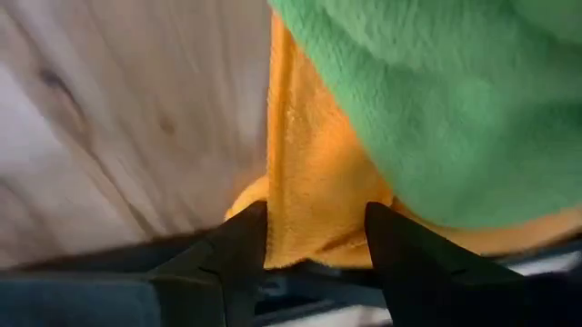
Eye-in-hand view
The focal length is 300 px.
Query: If the robot kept only the right half of the image, would the part of the green towel at 451,73 still be visible? Format: JSON
Result: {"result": "yes"}
Query: Which way must the camera pan, right or left, for the green towel at 451,73 to leave the frame without ever passing the middle? Format: JSON
Result: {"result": "left"}
